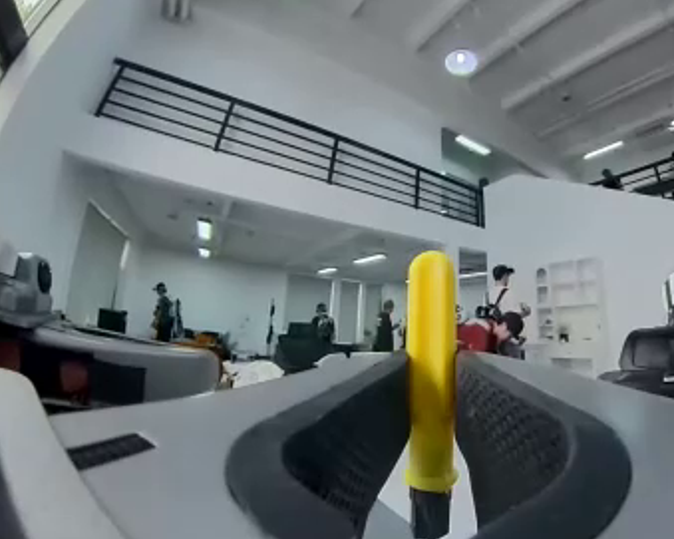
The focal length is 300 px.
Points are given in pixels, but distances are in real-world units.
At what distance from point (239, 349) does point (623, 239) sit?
805.9cm

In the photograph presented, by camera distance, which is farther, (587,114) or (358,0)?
(587,114)

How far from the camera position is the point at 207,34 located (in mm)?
3469

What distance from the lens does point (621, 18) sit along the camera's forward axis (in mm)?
2334

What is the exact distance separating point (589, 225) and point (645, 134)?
483.1 centimetres

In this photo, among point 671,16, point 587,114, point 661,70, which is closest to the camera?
point 671,16

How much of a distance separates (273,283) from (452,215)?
15.924ft

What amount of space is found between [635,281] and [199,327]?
8407 mm

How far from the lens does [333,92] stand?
4119 mm

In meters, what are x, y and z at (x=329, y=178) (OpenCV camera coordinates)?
(-0.141, -1.216, 4.019)

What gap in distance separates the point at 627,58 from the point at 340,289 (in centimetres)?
830.5

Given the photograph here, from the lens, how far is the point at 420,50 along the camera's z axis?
4.556 metres

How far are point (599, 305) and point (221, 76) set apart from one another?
573.3cm

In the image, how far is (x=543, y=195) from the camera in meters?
3.666

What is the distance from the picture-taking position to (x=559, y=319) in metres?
3.285

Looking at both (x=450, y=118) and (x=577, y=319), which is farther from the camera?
(x=450, y=118)

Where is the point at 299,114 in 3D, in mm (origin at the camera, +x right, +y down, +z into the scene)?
(-619, -2102, 3949)

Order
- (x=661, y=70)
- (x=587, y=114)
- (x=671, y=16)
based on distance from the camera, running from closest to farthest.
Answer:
(x=671, y=16)
(x=661, y=70)
(x=587, y=114)

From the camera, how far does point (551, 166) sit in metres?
5.934

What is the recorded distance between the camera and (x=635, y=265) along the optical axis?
243.4 centimetres

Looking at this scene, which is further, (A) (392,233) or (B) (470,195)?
(B) (470,195)

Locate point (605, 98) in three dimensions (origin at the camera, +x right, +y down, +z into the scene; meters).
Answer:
(5.423, -3.489, 3.895)

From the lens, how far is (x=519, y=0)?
9.625ft
